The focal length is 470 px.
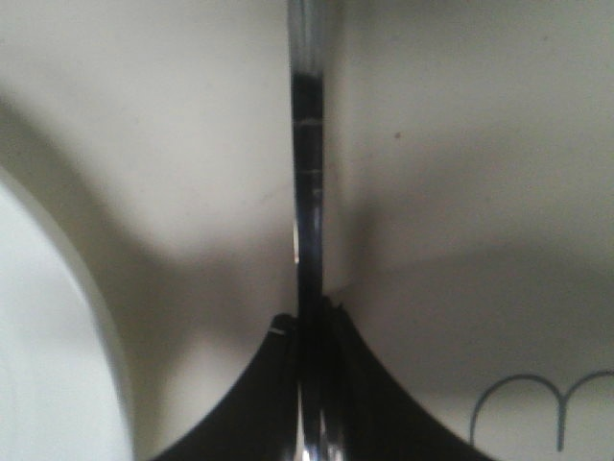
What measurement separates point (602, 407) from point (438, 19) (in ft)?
0.367

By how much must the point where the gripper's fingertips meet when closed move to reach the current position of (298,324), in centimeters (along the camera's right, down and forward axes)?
(-0.4, -0.6, 0.1)

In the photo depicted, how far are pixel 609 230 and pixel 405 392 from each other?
0.079 meters

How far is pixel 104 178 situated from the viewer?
0.121 metres

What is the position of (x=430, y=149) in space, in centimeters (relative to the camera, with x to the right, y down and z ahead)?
(3.2, -1.8, 12.0)

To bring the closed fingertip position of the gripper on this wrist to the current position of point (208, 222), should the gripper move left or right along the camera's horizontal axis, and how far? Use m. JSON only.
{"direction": "left", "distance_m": 0.028}

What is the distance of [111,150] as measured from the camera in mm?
120

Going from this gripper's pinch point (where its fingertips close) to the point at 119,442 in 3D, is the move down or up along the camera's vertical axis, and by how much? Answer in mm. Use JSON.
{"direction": "down", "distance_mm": 26}

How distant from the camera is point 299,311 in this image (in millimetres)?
119

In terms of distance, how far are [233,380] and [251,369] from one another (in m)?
0.047

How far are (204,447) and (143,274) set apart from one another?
69mm

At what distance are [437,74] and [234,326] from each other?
0.273ft

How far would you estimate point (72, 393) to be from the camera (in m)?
0.128

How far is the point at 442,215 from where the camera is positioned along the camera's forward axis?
123 mm

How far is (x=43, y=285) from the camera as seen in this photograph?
12.3 centimetres

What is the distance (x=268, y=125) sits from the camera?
0.393 feet

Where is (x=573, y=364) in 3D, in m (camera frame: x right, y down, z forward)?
(0.072, 0.039, 0.128)

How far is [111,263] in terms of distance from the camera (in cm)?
12.5

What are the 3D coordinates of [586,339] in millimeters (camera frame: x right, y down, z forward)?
(75, 32, 127)

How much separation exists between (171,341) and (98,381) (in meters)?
0.021

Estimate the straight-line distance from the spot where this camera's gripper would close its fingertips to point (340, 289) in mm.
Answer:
18

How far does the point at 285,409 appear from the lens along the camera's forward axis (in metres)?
0.083
